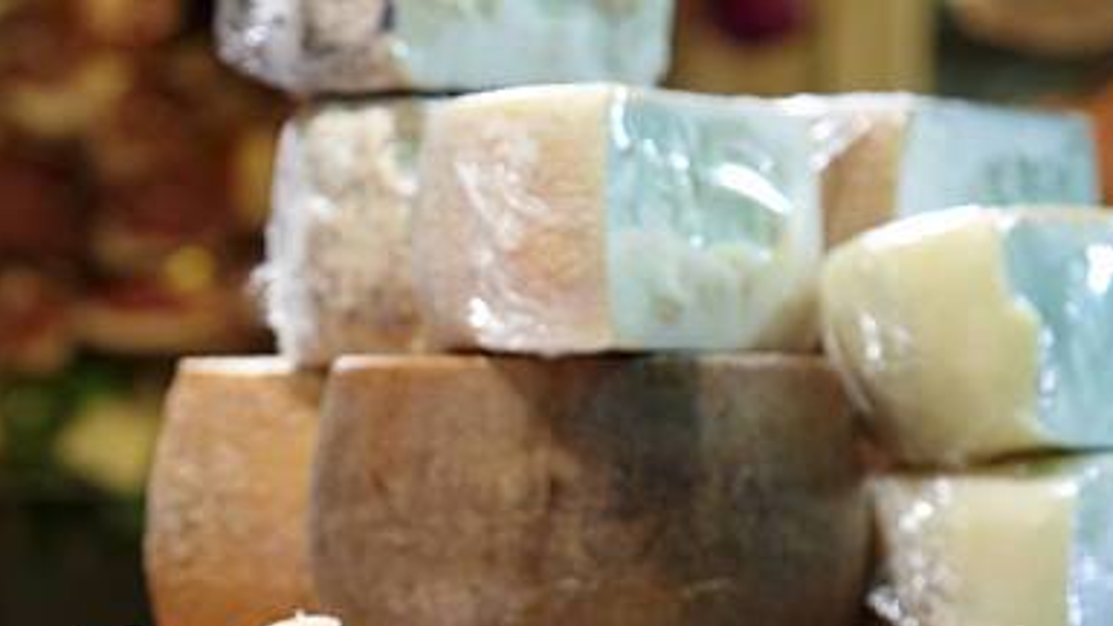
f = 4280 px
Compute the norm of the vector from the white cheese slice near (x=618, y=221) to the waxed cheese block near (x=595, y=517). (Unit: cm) Roughly 12.1 cm
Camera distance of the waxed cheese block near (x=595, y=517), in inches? Roughly 65.8 in
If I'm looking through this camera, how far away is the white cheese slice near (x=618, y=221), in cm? Roughly 162.5 cm
